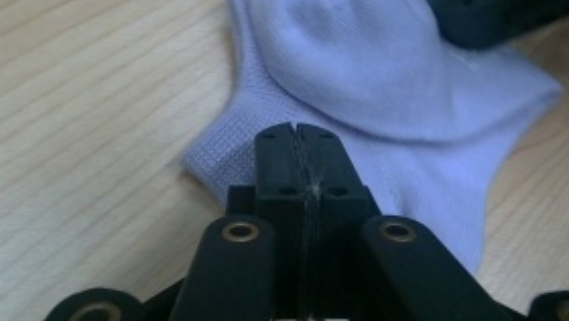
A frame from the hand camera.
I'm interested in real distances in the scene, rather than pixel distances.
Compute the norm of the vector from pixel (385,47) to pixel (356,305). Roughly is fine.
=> 3 in.
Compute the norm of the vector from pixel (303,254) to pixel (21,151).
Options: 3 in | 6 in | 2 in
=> 3 in
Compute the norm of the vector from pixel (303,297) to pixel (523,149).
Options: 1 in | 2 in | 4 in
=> 4 in
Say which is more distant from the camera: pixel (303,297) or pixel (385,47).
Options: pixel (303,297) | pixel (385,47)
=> pixel (385,47)
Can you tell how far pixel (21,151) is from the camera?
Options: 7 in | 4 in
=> 4 in
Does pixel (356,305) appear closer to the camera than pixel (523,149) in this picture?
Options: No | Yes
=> Yes
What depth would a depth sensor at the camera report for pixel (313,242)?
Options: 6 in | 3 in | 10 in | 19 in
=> 3 in
